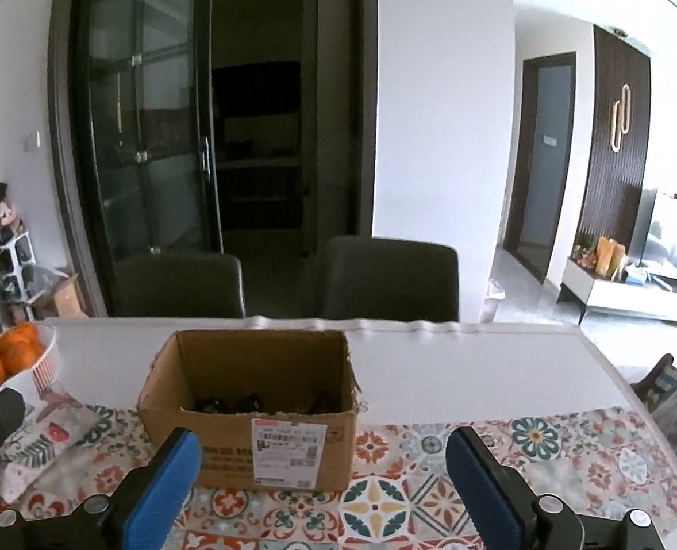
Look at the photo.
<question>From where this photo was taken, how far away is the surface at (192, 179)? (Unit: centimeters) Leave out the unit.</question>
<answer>153.7</answer>
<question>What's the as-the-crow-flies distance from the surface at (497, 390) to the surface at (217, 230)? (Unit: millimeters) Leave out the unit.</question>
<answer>1455</answer>
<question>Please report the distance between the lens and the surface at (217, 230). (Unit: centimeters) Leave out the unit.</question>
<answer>165.1</answer>
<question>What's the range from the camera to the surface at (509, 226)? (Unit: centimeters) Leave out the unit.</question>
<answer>358.4</answer>
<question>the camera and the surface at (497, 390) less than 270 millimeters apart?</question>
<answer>no</answer>
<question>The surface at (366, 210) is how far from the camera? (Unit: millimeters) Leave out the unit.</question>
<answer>1518</answer>
